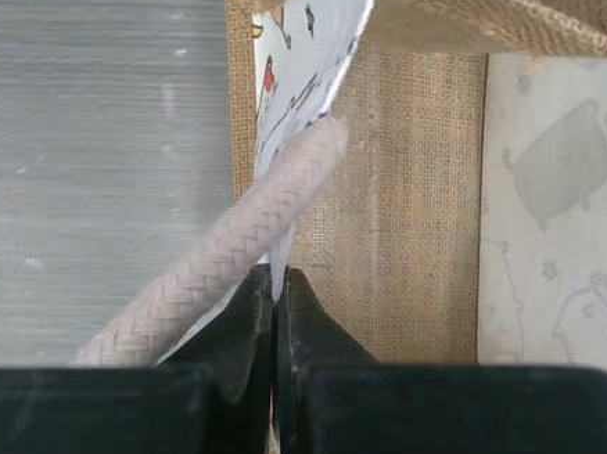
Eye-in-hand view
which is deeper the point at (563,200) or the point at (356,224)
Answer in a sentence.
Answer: The point at (356,224) is further away.
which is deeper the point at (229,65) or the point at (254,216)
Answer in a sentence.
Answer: The point at (229,65) is further away.
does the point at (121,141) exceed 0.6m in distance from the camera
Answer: No.
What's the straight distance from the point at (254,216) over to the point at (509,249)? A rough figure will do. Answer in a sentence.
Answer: I get 0.20m.
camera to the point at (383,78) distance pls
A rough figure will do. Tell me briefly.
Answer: Approximately 0.27m.
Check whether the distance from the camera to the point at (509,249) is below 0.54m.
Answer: Yes.
